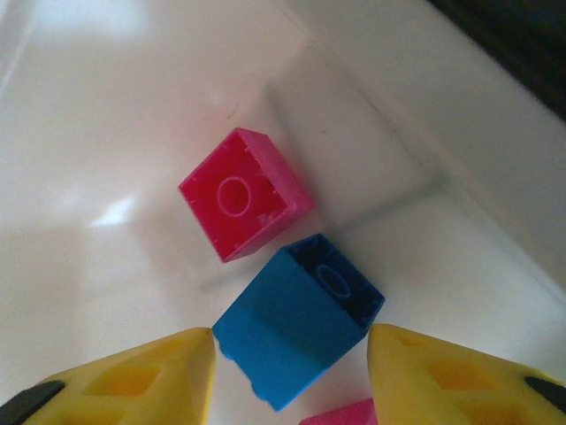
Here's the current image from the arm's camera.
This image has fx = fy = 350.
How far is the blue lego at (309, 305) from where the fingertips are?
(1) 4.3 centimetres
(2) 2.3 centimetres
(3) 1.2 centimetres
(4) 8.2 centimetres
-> (3) 1.2 centimetres
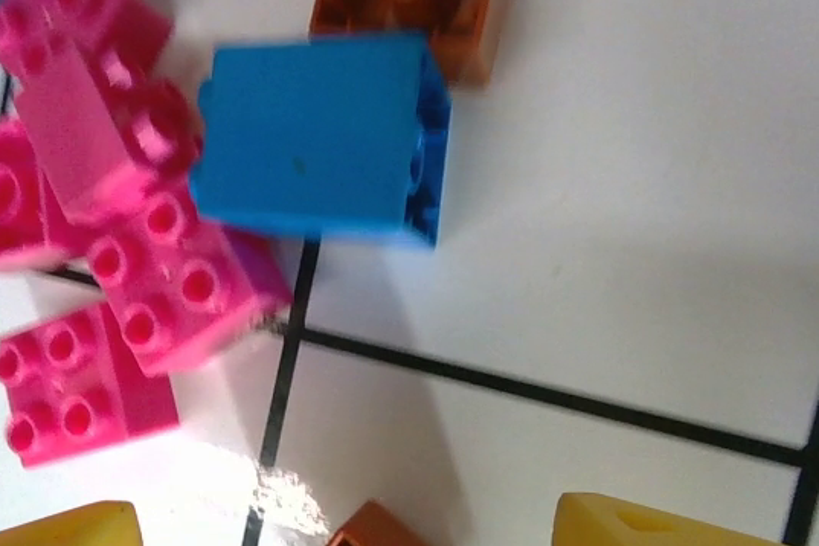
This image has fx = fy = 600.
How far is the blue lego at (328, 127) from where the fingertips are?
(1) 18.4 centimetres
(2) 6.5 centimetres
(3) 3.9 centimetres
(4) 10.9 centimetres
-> (2) 6.5 centimetres
